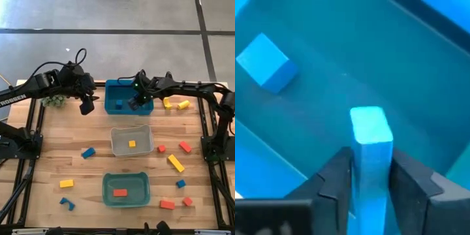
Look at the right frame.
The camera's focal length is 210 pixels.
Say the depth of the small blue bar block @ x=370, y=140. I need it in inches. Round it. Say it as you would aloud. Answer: Three inches.
